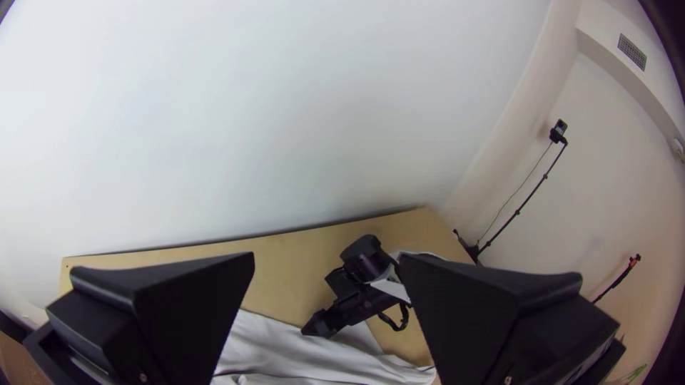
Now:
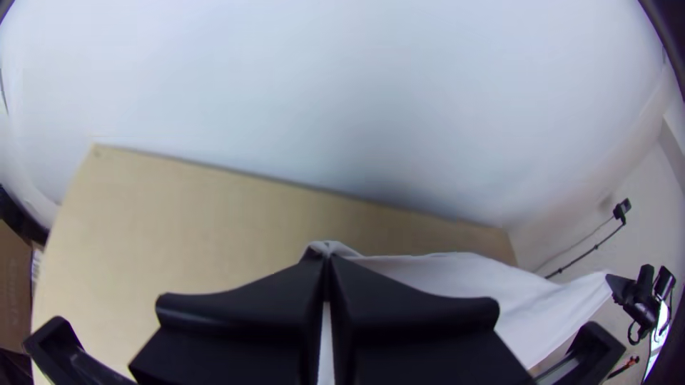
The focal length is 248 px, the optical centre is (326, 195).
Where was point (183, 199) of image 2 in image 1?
hidden
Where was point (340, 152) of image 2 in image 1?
[222, 209]
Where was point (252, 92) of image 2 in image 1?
[142, 195]
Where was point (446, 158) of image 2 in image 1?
[313, 178]
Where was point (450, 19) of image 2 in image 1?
[243, 83]
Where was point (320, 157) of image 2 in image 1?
[210, 218]
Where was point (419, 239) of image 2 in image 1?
[321, 250]
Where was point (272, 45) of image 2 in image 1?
[137, 163]
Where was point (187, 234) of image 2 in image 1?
hidden
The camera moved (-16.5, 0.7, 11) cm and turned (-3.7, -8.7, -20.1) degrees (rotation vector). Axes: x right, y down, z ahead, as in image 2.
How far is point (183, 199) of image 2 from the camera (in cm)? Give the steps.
Same point in image 1: hidden, so can't triangulate
Depth by eye ≈ 34.2 cm
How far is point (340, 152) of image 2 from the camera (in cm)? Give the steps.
Same point in image 1: (222, 209)
Lens distortion: too large to triangulate
Depth by eye ≈ 42.2 cm
